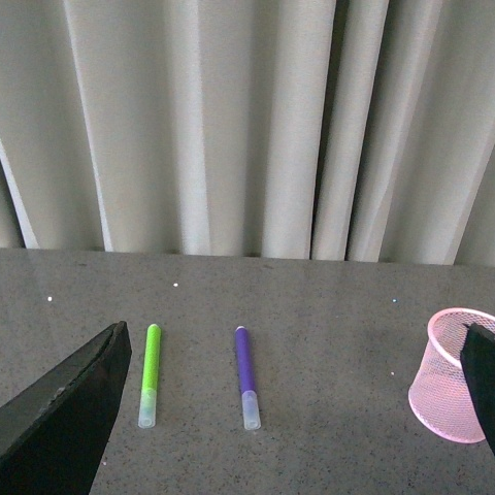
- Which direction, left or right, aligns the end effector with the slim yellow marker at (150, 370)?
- left
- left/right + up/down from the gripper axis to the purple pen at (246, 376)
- left 1.7 cm, then down 26.6 cm
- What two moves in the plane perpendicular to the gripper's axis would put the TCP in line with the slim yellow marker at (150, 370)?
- left 12.0 cm, then down 25.9 cm
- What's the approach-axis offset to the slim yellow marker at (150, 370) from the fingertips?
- 24.1 cm
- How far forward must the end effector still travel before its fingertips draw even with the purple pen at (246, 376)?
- 23.8 cm
